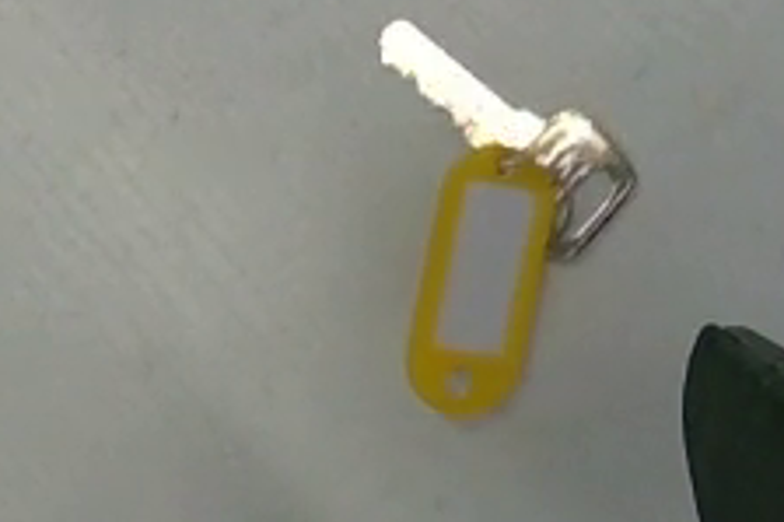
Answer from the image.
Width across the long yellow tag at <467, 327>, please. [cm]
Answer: 2.0
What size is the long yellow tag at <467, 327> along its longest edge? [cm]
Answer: 4.7
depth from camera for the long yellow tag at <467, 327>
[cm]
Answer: 24.2
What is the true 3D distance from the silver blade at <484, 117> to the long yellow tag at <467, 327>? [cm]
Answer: 3.9
